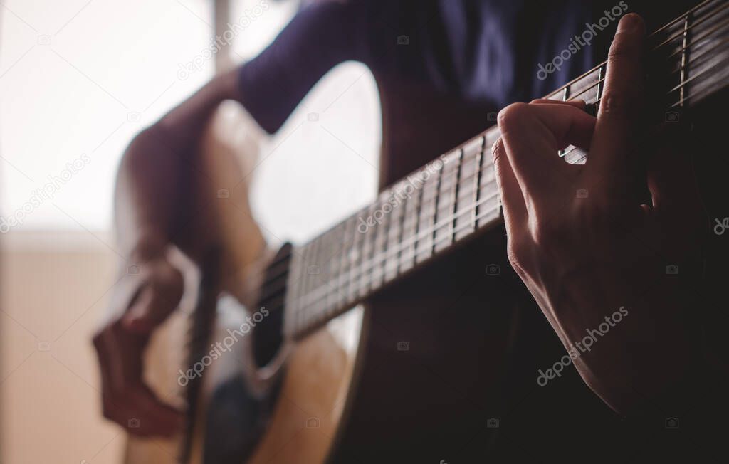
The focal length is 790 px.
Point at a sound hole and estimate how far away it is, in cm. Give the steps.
Position in the image: (272, 309)
Edges: (262, 366), (283, 245)
Apparent size = √((283 - 262)² + (366 - 245)²) = 123 px
True size ≈ 9.5 cm
Depth = focal length × true size / apparent size = 790 × 9.5 / 123 = 61.0 cm
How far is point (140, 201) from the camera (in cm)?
71.5
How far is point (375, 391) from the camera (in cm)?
50.9
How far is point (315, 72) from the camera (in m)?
0.624
